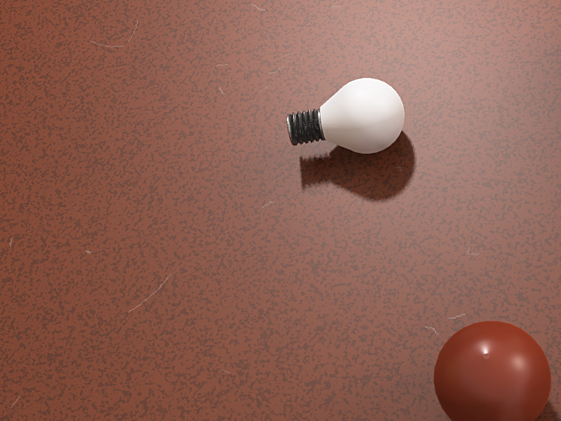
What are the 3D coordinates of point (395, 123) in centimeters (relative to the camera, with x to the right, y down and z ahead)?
(4.5, -3.4, 48.2)

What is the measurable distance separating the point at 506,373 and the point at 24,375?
0.20 metres

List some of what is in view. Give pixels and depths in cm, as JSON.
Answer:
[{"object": "bulb", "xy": [353, 118], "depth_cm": 47.9}]

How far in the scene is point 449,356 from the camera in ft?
1.35

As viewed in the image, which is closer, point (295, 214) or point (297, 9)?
point (295, 214)

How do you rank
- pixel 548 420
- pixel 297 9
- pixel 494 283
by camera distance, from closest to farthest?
pixel 548 420 → pixel 494 283 → pixel 297 9

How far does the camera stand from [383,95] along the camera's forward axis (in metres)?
0.48

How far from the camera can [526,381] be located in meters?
0.40

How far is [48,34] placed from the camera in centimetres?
57.7

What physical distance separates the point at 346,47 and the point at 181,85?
0.247ft

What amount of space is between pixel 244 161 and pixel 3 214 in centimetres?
10.9

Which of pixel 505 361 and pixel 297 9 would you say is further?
pixel 297 9

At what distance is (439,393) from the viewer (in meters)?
0.41

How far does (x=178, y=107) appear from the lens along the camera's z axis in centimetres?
53.7

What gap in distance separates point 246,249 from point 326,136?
0.06m

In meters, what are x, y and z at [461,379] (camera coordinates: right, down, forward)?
(0.060, 0.056, 0.405)

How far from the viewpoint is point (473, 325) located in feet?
1.37

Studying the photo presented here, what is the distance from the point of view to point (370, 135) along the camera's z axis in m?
0.48
